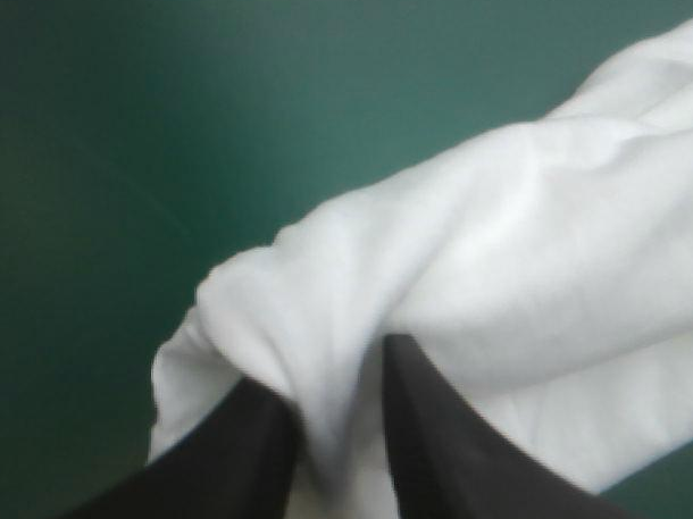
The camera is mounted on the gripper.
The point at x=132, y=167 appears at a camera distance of 0.19 m.
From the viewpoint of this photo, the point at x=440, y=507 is 0.07 m away.
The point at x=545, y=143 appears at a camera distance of 0.16 m.
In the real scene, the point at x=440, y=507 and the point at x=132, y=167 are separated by 0.16 m, point to point.
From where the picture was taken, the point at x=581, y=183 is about 0.16 m away.
